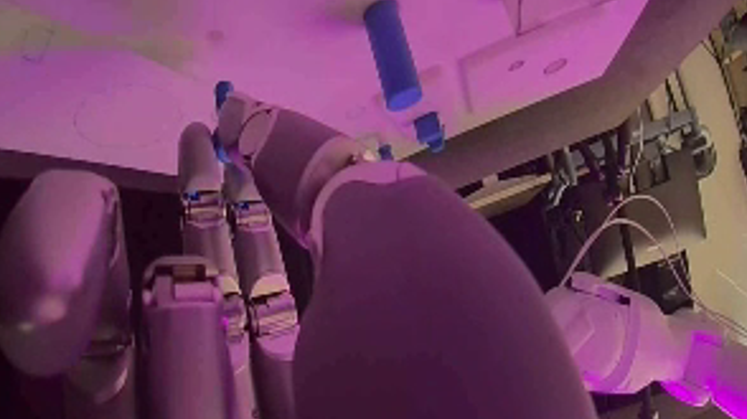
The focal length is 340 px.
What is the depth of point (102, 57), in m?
0.126
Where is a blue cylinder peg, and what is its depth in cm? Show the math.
Pixel: (392, 54)
Endpoints: (378, 0), (406, 108)
Size in pixels = sqrt((406 - 378)^2 + (108 - 0)^2) = 112 px
Actual size: about 4.4 cm
Depth = focal length * actual size / size in pixels = 340 * 4.4 / 112 = 13.4 cm
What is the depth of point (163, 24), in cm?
12.5
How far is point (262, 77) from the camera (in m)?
0.185
